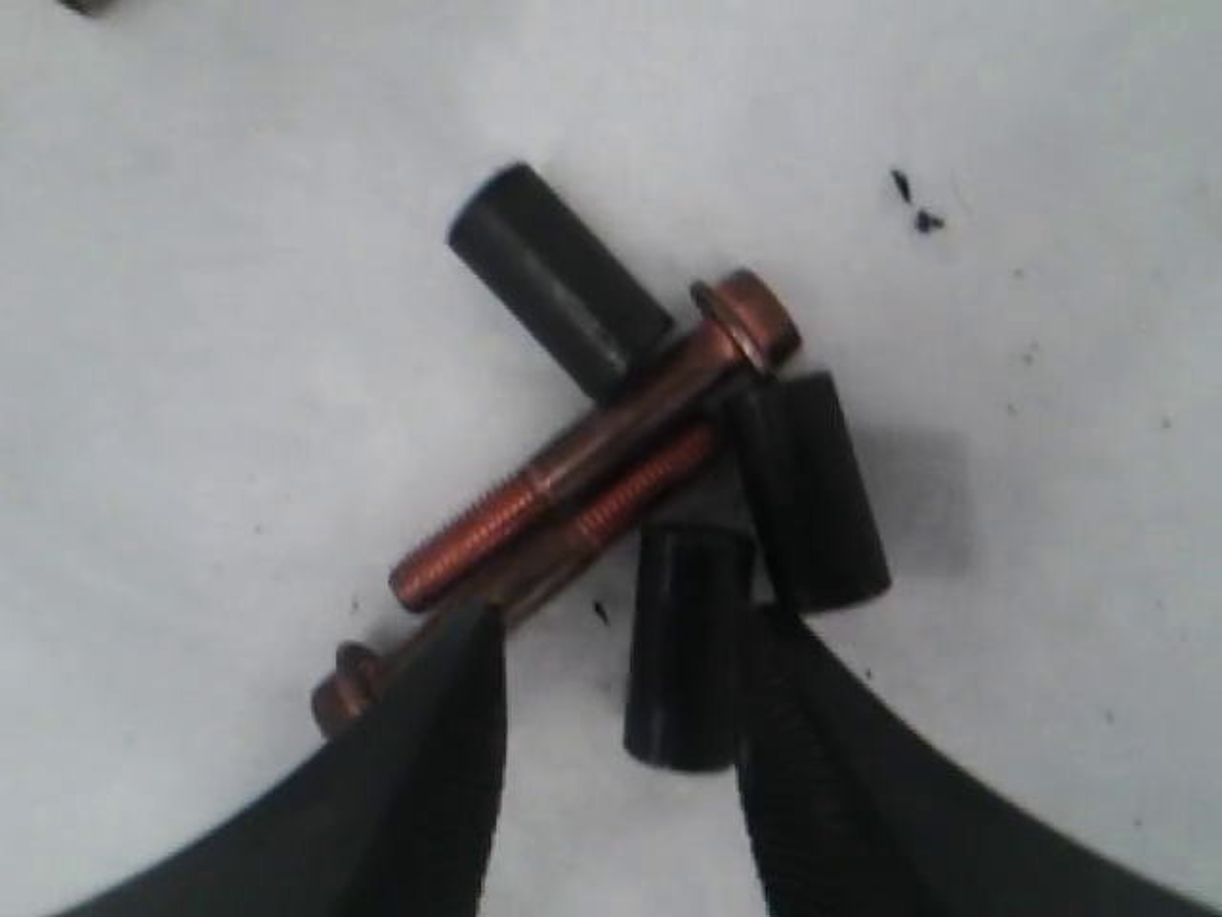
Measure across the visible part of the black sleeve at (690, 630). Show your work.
Real size ~ 3.6 cm
Edge pixels: (677, 770), (700, 524)
Size in pixels = sqrt((700 - 677)**2 + (770 - 524)**2) = 247 px
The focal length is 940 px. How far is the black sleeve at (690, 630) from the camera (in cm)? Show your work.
Distance from the camera = focal length * real size / size in pixels = 940 * 3.6 / 247 = 13.7 cm
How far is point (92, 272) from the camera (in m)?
0.152
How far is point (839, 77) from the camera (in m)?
0.156
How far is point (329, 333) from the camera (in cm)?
15.4
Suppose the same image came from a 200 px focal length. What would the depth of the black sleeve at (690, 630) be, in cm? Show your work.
Distance from the camera = focal length * real size / size in pixels = 200 * 3.6 / 247 = 2.9 cm
